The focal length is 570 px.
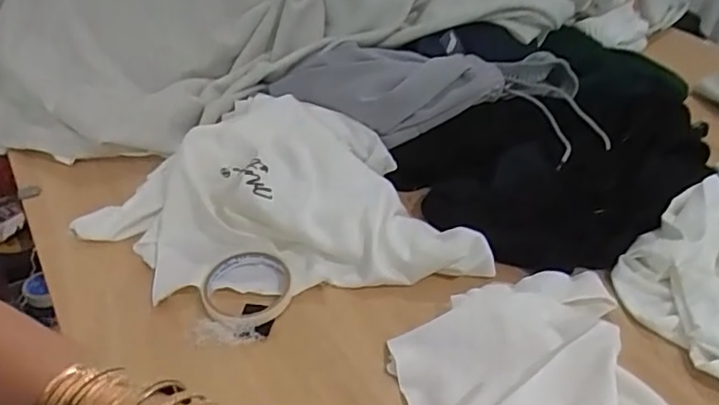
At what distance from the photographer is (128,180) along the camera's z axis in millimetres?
721

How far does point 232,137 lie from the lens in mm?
634

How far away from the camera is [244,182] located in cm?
57.8

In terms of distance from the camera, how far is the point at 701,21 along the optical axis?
163.8 cm

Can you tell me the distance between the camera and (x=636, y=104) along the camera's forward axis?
71.4 cm

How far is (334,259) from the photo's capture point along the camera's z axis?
0.585 m

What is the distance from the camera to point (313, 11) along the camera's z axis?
32.17 inches

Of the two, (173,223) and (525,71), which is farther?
(525,71)

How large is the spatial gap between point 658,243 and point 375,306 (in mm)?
295

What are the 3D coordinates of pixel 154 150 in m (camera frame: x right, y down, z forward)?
(-0.260, -0.067, 0.722)

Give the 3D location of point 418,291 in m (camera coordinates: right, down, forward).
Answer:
(0.059, 0.089, 0.571)

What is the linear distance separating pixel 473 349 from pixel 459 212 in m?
0.181

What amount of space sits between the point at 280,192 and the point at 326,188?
49mm

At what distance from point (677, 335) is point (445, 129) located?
1.043 feet

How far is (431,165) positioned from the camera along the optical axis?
26.20 inches

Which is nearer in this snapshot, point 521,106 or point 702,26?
point 521,106

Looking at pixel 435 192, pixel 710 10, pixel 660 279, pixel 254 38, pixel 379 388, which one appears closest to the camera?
pixel 379 388

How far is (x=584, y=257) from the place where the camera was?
588 mm

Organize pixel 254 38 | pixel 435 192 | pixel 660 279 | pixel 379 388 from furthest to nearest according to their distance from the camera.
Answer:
pixel 254 38 → pixel 435 192 → pixel 660 279 → pixel 379 388

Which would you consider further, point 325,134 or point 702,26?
point 702,26

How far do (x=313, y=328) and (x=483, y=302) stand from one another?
6.19 inches

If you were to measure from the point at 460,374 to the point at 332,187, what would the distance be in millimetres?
236

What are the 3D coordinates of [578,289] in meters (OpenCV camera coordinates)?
(0.214, 0.085, 0.553)
